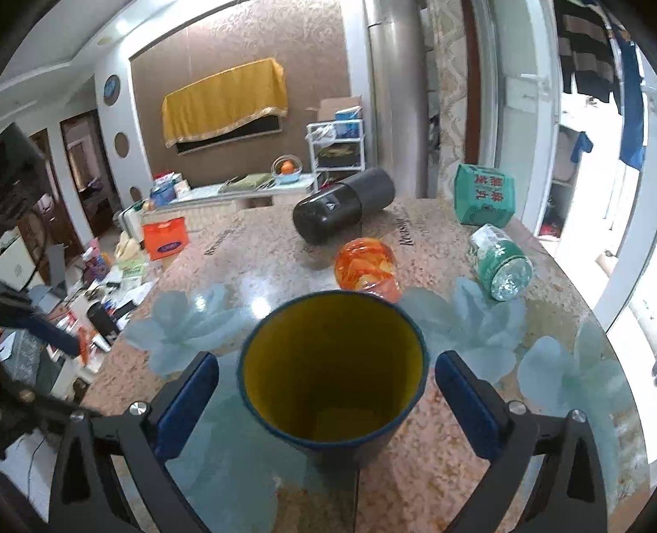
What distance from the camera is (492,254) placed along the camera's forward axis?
237 millimetres

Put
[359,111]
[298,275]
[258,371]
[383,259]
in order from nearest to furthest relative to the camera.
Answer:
[258,371] < [383,259] < [298,275] < [359,111]

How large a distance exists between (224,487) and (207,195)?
202.8 centimetres

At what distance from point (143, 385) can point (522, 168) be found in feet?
5.714

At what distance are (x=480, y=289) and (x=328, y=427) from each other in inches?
9.09

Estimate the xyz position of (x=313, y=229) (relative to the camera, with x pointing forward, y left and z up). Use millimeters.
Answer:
(354, 21, 51)

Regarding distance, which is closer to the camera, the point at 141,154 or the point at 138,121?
the point at 138,121

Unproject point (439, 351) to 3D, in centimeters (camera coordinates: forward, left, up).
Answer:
(21.2, -10.2, -7.7)

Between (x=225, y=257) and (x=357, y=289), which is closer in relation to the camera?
(x=357, y=289)

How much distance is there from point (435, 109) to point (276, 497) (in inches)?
71.84

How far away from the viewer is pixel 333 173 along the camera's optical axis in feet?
6.040

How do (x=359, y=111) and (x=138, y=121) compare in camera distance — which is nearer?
(x=359, y=111)

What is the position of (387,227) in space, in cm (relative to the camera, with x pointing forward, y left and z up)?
(40.7, -9.6, 6.3)

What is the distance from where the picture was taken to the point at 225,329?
0.855 ft

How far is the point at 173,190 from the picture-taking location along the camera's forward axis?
1890 mm

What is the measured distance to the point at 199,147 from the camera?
187.5 cm

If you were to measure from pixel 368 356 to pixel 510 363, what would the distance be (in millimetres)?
162

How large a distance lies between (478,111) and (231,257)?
149.2 cm

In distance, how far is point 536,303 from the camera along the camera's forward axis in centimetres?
23.8

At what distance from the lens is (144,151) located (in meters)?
1.952

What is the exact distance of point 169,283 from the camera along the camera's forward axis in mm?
344

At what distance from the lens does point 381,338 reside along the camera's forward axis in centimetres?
12.3

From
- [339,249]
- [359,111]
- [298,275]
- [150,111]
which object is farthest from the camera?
[150,111]
